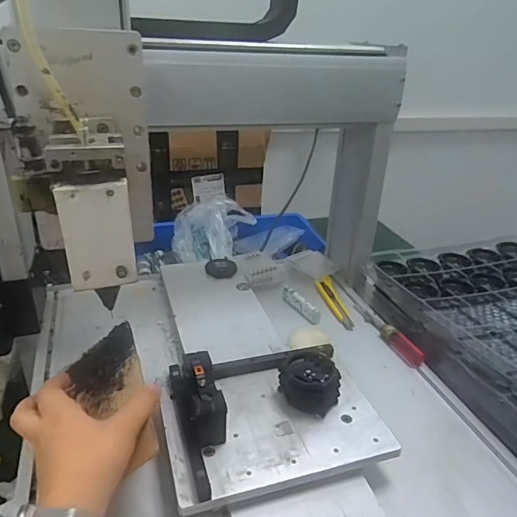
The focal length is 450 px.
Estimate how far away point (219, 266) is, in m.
0.71
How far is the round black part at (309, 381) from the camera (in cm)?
44.3
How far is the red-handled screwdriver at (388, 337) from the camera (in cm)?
60.5
